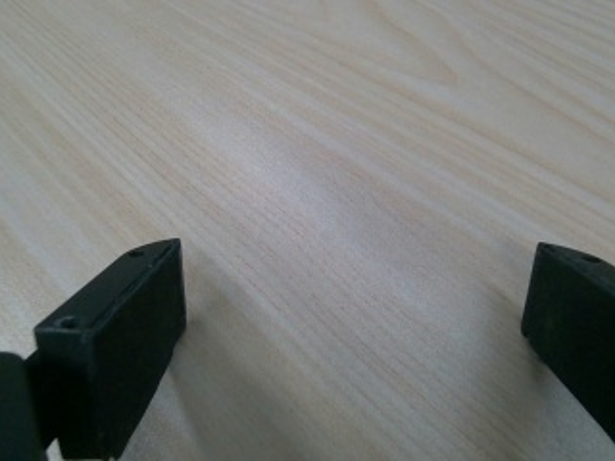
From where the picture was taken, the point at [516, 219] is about 11.6 cm away.
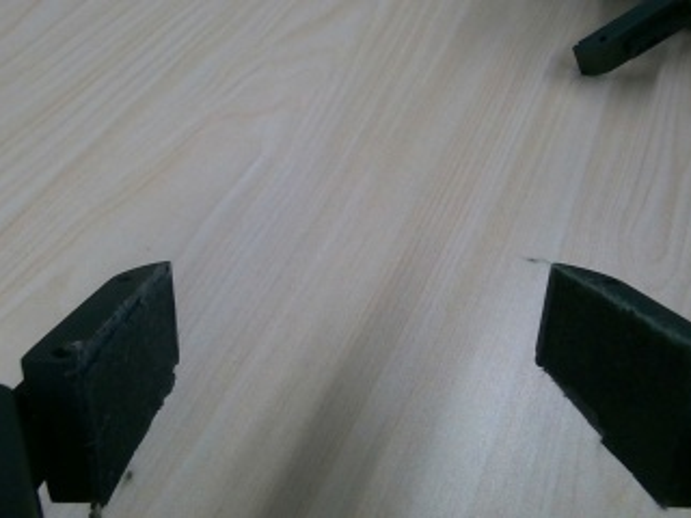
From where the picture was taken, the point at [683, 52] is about 25.7 cm away.
